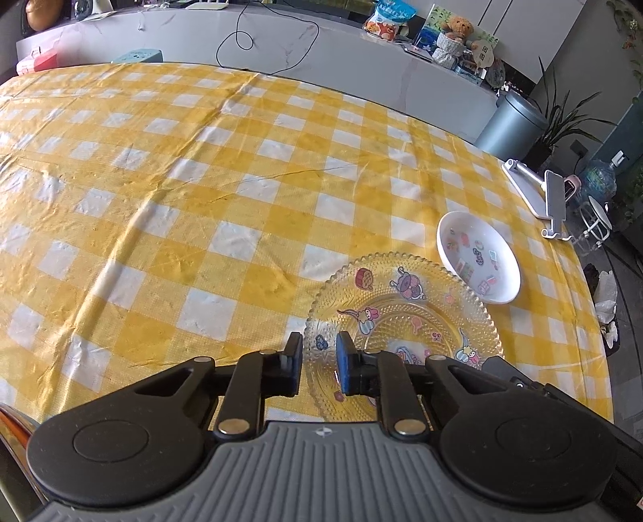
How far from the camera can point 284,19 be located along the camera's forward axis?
938mm

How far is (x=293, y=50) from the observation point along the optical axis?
1.06 m

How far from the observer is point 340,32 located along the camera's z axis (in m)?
0.97

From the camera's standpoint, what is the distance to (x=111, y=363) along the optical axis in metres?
0.13

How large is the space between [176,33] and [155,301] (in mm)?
1486

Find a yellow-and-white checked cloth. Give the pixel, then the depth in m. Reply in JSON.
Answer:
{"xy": [201, 225], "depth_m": 0.193}

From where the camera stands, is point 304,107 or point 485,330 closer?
point 485,330

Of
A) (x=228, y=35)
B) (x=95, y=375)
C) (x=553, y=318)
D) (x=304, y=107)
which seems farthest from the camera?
(x=228, y=35)

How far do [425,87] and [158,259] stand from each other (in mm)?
1384

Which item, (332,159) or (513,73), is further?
(513,73)

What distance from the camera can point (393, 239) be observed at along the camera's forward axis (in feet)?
0.76

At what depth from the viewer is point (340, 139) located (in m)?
0.29

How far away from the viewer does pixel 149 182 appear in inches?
7.91

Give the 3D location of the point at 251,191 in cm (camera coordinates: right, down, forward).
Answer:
(-5.4, -5.9, 22.0)

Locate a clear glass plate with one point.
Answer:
[402,321]

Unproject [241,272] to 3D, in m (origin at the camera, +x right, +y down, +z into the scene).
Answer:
(-0.050, 0.003, 0.183)

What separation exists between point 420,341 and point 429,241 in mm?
92

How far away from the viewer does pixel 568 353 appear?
220mm

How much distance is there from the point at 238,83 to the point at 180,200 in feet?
0.70
